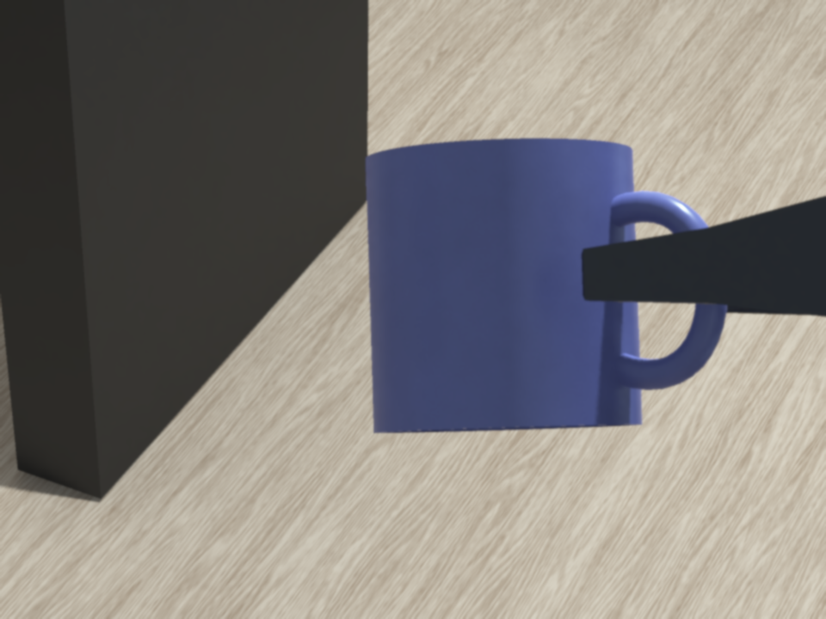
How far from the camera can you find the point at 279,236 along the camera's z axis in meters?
2.249

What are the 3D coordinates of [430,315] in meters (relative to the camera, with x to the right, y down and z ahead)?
(0.006, 0.002, 0.826)

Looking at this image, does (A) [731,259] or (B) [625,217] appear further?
(B) [625,217]

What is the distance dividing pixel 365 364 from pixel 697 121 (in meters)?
0.496

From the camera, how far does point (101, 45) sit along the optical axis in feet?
6.124

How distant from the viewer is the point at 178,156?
2029 millimetres

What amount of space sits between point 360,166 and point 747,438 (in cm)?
45.4

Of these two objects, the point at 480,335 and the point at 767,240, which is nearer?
the point at 767,240

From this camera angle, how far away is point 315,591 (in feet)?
6.558

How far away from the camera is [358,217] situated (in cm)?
239.3

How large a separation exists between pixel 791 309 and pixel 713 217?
1657 millimetres

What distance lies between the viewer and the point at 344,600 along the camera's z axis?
199.1 centimetres

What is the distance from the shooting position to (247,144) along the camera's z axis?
2138 mm

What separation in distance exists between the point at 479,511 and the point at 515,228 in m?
1.267

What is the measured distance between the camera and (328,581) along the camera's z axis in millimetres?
2007

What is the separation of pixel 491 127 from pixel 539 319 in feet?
5.600

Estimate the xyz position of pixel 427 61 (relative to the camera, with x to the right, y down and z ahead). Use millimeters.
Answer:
(14, -246, 2611)

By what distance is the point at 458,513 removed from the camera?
2072 millimetres

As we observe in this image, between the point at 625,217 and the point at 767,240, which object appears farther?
the point at 625,217

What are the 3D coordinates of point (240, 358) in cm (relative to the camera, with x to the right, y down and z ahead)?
(-14.6, 4.2, 222.5)

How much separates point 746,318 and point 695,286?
1.522 metres
